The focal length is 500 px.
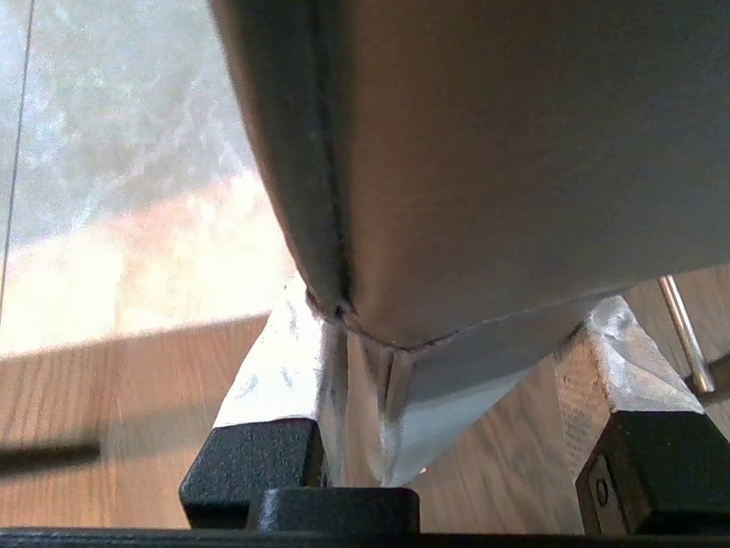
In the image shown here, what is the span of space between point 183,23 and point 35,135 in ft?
0.928

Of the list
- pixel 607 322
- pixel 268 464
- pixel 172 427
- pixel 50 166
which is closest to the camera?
pixel 268 464

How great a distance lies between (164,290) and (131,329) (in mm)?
59

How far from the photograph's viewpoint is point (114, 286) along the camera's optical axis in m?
0.626

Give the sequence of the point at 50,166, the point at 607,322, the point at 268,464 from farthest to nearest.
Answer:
the point at 50,166 → the point at 607,322 → the point at 268,464

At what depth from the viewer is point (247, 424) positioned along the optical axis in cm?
7.4

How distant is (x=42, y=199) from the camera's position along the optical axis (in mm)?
670

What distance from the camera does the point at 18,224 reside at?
65.5cm

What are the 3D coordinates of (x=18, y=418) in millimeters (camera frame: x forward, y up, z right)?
(561, -158, -379)

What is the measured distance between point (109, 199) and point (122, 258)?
9.2 cm

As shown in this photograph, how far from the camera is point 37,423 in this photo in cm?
56.0

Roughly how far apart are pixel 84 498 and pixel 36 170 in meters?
0.429

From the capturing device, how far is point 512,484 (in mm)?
549

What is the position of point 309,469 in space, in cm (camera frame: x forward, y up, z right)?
(6.9, -2.7, -0.8)

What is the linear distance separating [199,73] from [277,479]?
2.654ft

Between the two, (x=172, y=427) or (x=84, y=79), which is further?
(x=84, y=79)

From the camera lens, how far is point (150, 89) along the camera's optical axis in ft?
2.459

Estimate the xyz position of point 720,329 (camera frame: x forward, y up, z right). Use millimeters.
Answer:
(627, -76, 481)

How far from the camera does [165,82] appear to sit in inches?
29.76

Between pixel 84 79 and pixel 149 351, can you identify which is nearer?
pixel 149 351

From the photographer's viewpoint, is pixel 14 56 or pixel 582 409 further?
pixel 14 56

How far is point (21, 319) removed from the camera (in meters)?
0.606
